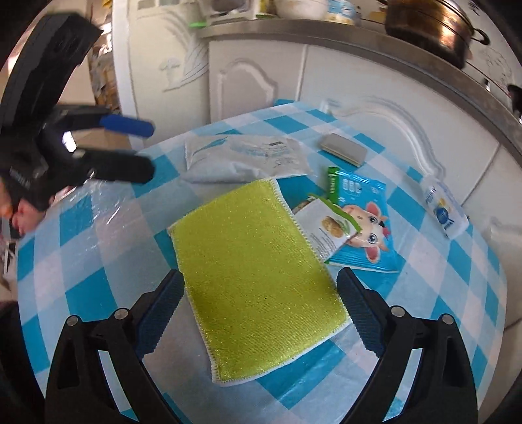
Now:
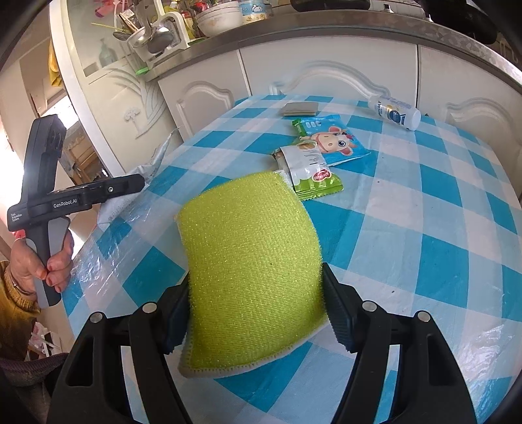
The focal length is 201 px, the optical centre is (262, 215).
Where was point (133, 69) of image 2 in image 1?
[189, 19]
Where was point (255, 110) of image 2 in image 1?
[293, 123]
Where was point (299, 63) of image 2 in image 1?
[367, 92]
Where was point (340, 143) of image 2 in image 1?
[371, 237]
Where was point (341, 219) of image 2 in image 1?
[318, 351]
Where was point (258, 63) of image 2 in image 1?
[321, 69]
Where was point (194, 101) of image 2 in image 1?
[237, 78]
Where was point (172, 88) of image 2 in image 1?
[221, 55]
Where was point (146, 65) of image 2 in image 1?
[204, 20]
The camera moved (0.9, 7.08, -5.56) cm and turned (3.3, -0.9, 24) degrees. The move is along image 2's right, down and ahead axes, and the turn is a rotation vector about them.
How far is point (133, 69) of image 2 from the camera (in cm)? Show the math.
Match in image 1: (189, 19)
Lens distortion: too large to triangulate
Depth ≈ 50.6 cm
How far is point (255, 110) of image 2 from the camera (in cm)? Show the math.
Match in image 1: (293, 123)
Lens distortion: too large to triangulate
Depth ≈ 37.6 cm
